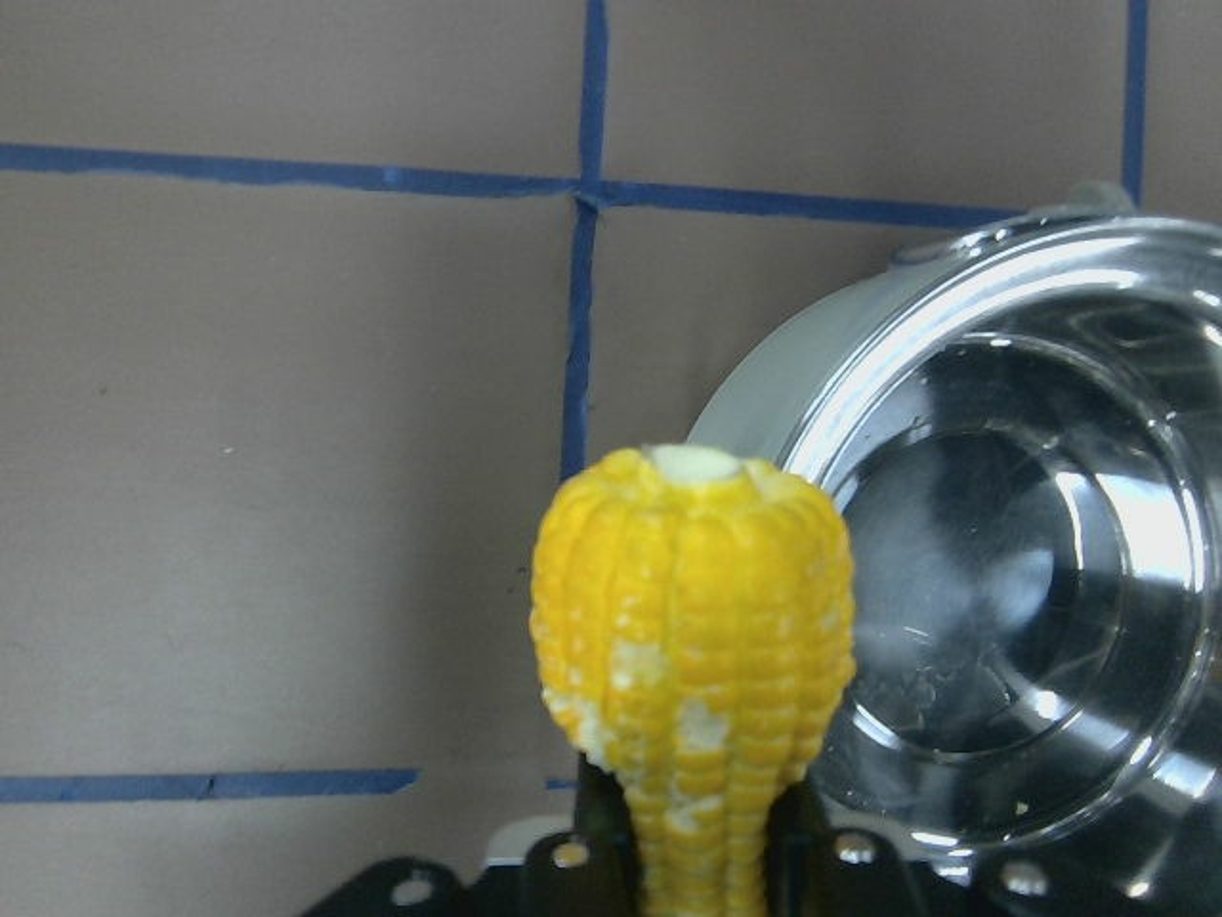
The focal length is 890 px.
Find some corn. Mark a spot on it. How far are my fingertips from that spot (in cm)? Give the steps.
Where the fingertips would meet: at (684, 779), depth ≈ 16.0 cm
Corn: at (694, 597), depth ≈ 13.3 cm
Forward = object depth - fingertip depth = 13.3 - 16.0 = -2.7 cm
Right of the fingertips ≈ -0.1 cm
Down from the fingertips ≈ -3.7 cm
Total distance = sqrt(forward^2 + right^2 + down^2) = sqrt((-2.7)^2 + (-0.1)^2 + (-3.7)^2) = 4.6 cm
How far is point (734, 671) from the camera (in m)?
0.134
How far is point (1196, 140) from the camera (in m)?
0.394
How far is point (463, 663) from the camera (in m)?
0.360
